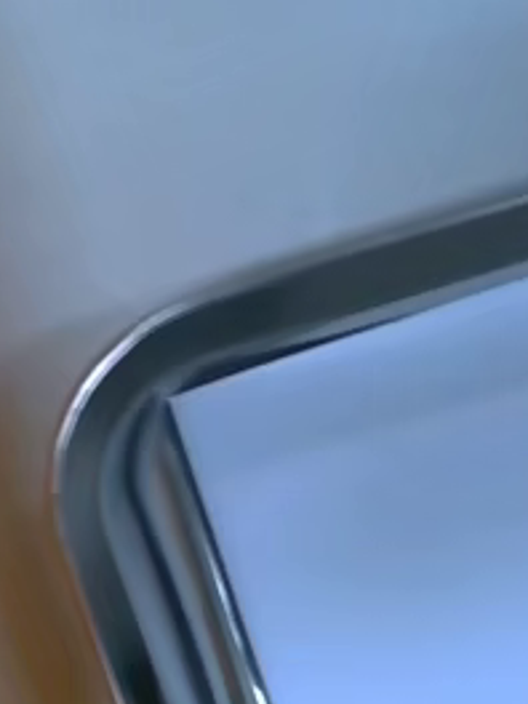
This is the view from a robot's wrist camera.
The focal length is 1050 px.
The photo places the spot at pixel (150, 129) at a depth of 21.0 centimetres.
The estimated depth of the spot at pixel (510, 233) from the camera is 19.5 centimetres.
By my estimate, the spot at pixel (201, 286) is 22.1 centimetres from the camera.
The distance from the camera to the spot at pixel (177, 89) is 20.9 centimetres.
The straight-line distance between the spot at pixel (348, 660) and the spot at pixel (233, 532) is 4.3 centimetres.
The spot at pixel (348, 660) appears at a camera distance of 24.7 centimetres.
